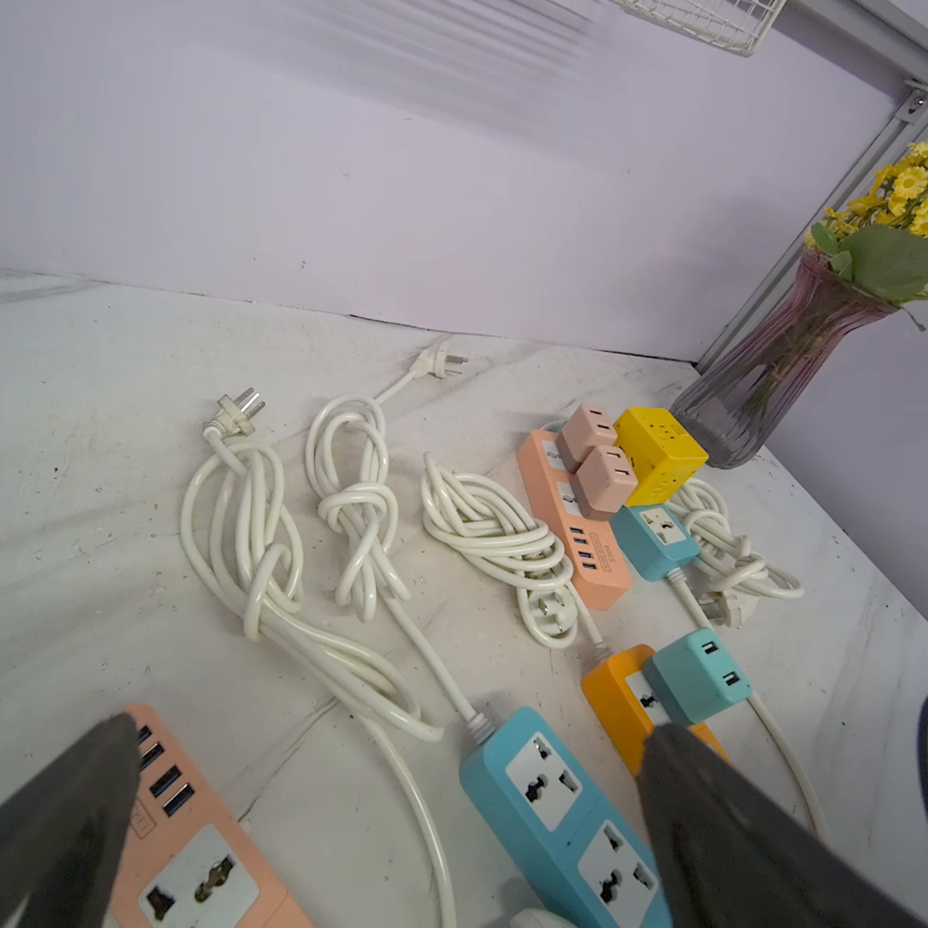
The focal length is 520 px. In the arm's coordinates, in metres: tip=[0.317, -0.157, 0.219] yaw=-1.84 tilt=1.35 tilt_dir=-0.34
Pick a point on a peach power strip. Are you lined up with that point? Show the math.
Peach power strip: at (195, 878)
Spot straight below the gripper: below the image
Error right in the image: about -0.031 m
Error up in the image: about 0.017 m
Image right, in the arm's axes = (cos(yaw), sin(yaw)) = (cos(-1.84), sin(-1.84)) = (-0.266, -0.964)
Image up, in the arm's axes = (-sin(yaw), cos(yaw)) = (0.964, -0.266)
Move = error right * image right + error up * image up = -0.031 * (-0.266, -0.964) + 0.017 * (0.964, -0.266) = (0.025, 0.025) m
Goal = tip + move = (0.317, -0.157) + (0.025, 0.025) = (0.342, -0.132) m
Length of the move = sqrt(0.025^2 + 0.025^2) = 0.035 m
Lined up (within 0.02 m)? 0.035 >= 0.02, so no
